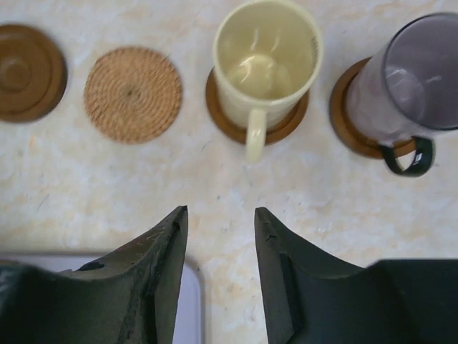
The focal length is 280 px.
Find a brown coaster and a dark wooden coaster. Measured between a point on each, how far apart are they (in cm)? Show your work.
Brown coaster: at (132, 91), depth ≈ 30.2 cm
Dark wooden coaster: at (360, 143), depth ≈ 29.0 cm
Offset across the image ≈ 24.7 cm
Depth offset = 30.2 - 29.0 = 1.2 cm
Distance = √(offset across the image² + depth offset²) = √(24.7² + 1.2²) = 24.7 cm
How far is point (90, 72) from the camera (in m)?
0.306
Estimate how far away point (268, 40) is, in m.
0.243
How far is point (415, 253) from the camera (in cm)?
29.5
